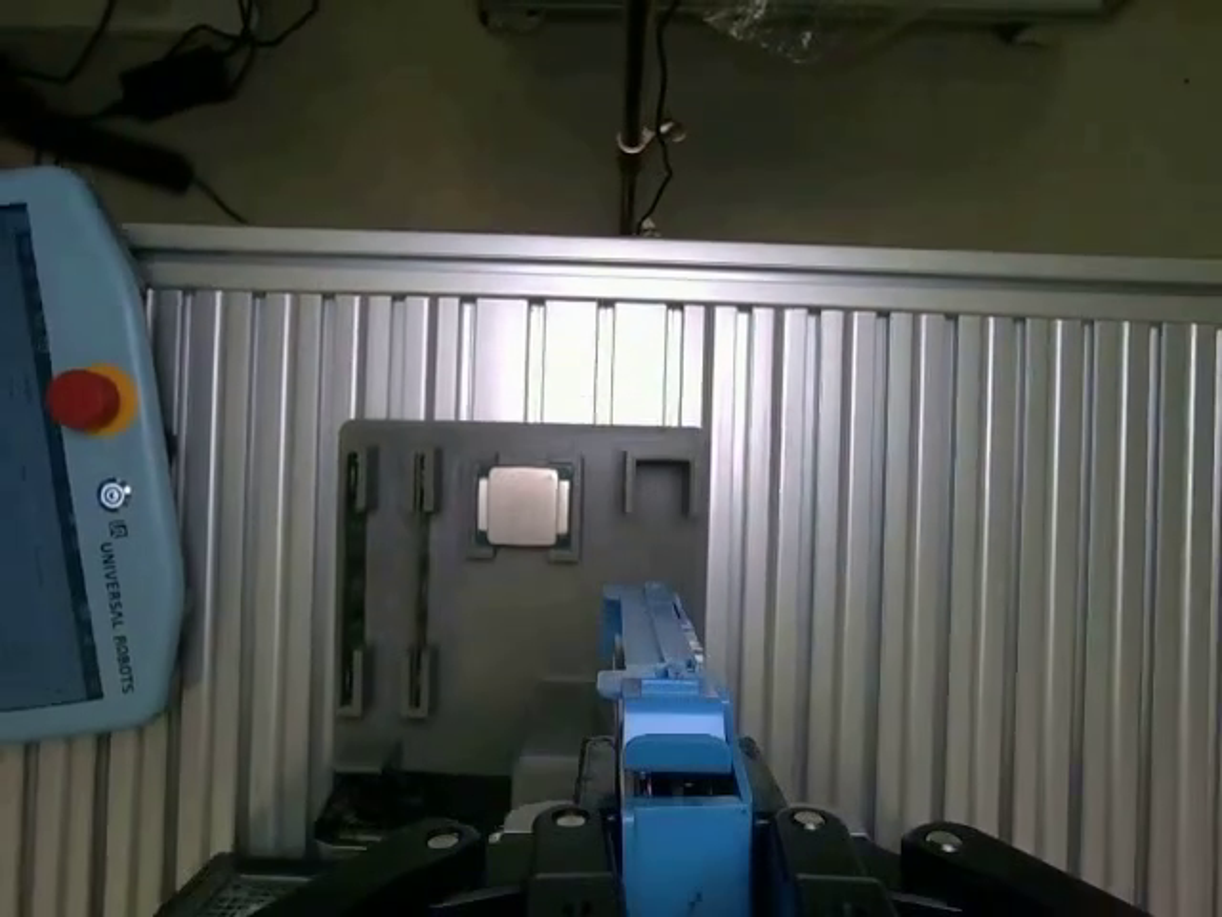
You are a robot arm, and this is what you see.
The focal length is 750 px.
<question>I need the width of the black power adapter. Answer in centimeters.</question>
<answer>9.7 centimeters</answer>
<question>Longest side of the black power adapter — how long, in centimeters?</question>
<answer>18.6 centimeters</answer>
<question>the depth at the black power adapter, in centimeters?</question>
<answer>124.8 centimeters</answer>
